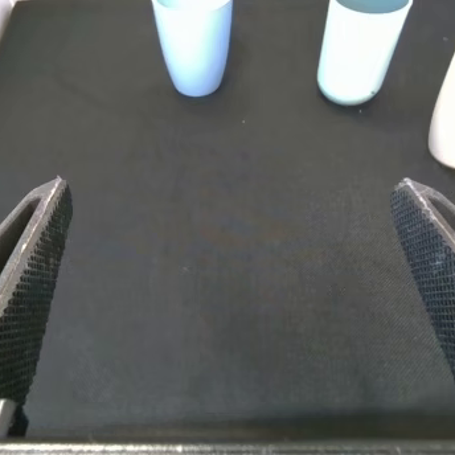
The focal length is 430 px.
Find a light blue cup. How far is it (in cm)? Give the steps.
Location: (193, 37)
Edge pixels: (159, 38), (229, 38)
Size in the image = 229 - 159 = 70 px
Actual size ~ 7.1 cm
Distance = focal length * actual size / size in the image = 430 * 7.1 / 70 = 43.6 cm
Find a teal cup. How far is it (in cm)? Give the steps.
Location: (364, 39)
Edge pixels: (325, 28), (394, 53)
Size in the image = sqrt((394 - 325)**2 + (53 - 28)**2) = 73 px
Actual size ~ 6.7 cm
Distance = focal length * actual size / size in the image = 430 * 6.7 / 73 = 39.5 cm
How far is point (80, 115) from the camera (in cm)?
50.0
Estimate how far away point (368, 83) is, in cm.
41.2
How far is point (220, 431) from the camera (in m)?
0.271
